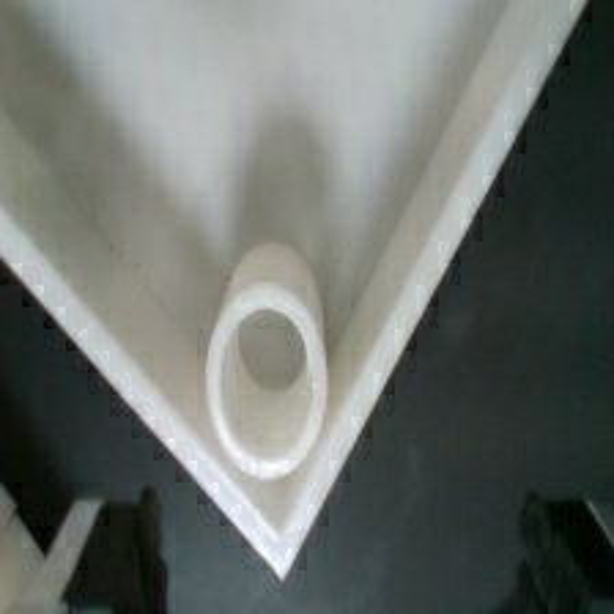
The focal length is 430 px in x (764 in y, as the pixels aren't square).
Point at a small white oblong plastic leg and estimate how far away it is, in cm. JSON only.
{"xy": [267, 434], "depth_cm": 12.4}
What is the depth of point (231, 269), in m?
0.140
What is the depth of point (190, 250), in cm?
13.9
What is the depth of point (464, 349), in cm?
14.8
